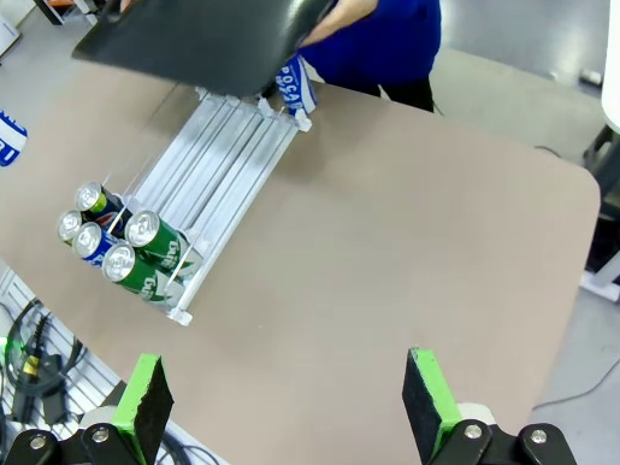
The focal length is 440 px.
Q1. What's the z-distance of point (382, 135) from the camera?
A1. 66.3 centimeters.

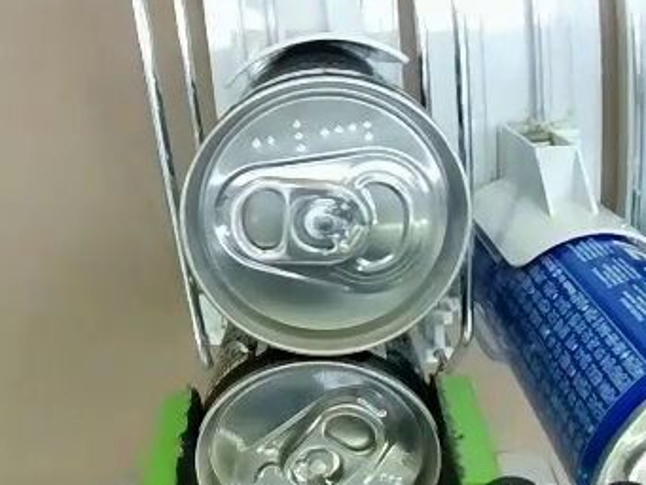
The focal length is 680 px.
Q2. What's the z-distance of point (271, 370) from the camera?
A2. 12.8 centimeters.

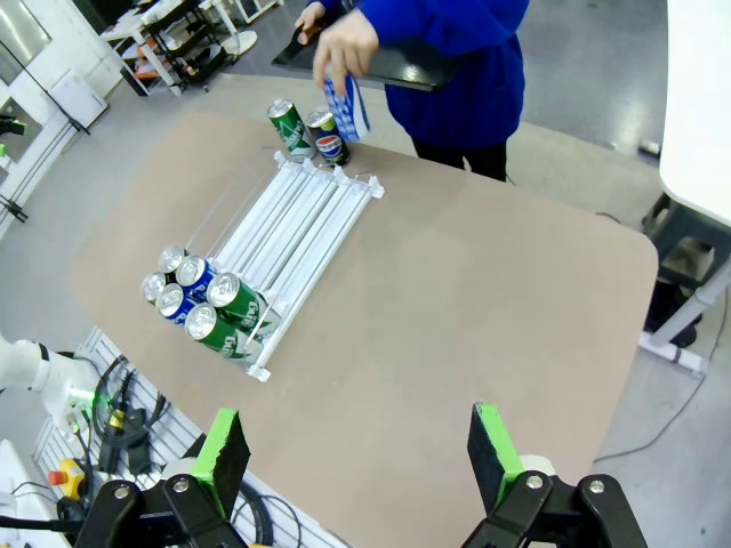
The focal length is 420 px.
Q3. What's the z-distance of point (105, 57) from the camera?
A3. 300.4 centimeters.

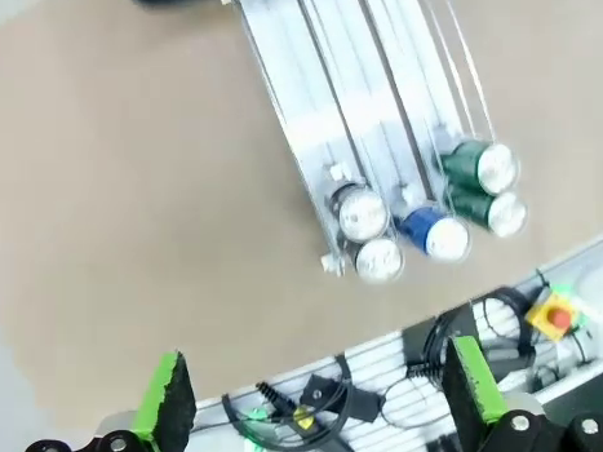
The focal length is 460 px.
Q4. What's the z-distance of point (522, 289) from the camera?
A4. 80.9 centimeters.

